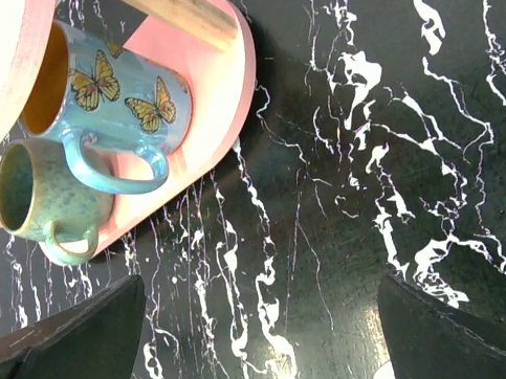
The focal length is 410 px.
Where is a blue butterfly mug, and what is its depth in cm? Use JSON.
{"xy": [117, 88], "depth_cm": 29.9}
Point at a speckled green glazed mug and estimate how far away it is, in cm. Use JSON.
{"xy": [39, 197], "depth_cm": 36.5}
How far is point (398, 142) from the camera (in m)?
0.281
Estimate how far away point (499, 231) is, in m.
0.242
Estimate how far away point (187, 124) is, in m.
0.360
